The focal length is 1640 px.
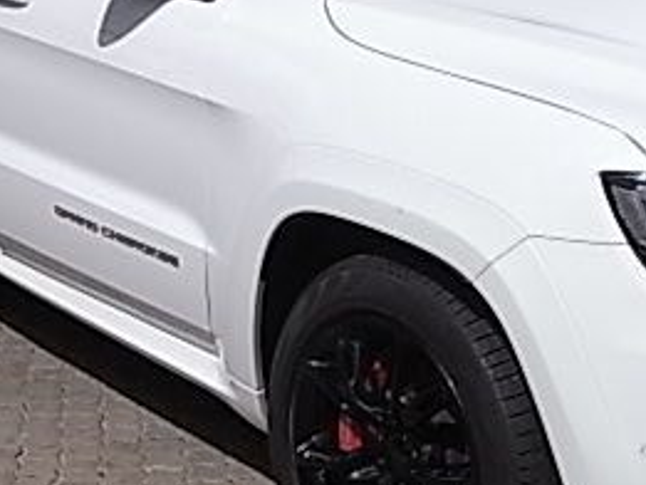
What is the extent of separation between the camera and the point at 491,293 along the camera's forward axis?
308 cm

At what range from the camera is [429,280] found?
3269 mm

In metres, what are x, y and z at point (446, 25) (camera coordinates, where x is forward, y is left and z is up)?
(3.44, -0.26, 0.46)

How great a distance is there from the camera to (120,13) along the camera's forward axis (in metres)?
4.12

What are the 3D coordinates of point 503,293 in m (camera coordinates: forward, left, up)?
(3.05, -0.34, -0.10)

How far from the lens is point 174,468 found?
457 centimetres

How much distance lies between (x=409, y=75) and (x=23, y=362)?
2.53 meters

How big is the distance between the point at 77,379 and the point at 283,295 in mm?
1686

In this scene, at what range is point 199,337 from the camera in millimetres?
4072

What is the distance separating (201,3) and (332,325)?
883mm

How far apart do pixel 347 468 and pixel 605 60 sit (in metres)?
1.07

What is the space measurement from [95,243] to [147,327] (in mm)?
258

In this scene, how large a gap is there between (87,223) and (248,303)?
74 centimetres

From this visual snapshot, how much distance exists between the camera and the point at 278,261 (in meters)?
3.70

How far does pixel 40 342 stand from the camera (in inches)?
222

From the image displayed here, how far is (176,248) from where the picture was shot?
400 cm

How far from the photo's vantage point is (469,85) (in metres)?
3.22

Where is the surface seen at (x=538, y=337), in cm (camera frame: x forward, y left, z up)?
(301, -40, -18)
